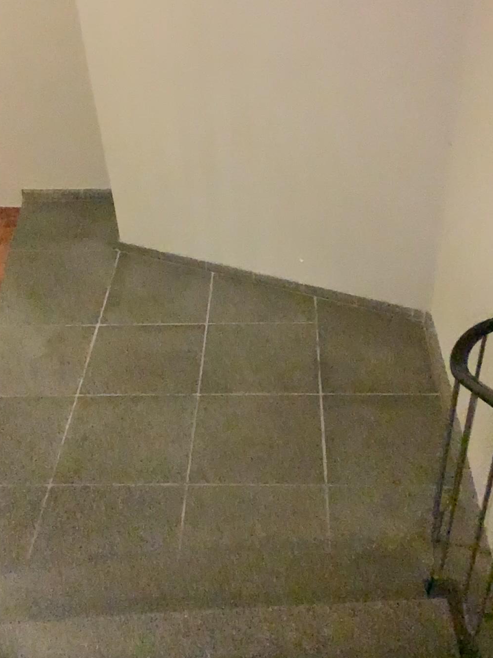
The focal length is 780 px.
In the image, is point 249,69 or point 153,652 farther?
point 249,69

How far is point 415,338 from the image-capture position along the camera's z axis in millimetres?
3933

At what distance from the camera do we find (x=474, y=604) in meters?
2.69

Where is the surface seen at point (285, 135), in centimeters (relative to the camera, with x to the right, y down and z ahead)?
(19, -93, 378)

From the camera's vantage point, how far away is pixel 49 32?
4.57m

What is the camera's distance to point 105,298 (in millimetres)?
4317

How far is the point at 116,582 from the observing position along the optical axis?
9.01ft

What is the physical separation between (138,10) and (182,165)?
31.6 inches

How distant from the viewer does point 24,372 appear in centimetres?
385

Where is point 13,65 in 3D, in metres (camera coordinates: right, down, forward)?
(-1.40, -1.58, 4.69)

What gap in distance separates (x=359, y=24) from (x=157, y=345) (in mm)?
1786

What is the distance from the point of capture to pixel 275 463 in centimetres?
334

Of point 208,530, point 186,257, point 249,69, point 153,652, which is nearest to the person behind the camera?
point 153,652

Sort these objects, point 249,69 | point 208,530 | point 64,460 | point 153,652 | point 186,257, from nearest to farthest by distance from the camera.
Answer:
point 153,652
point 208,530
point 64,460
point 249,69
point 186,257

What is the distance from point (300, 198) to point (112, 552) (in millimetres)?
1972

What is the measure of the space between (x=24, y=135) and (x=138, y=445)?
8.15ft

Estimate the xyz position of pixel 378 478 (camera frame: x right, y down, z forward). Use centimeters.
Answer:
(55, 62, 325)

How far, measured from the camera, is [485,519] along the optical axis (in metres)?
2.83

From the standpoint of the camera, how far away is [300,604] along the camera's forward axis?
2528 mm

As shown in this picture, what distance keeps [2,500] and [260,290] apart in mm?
1789

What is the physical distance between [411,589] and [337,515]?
0.53 m

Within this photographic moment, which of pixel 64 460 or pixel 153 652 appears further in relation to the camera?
pixel 64 460
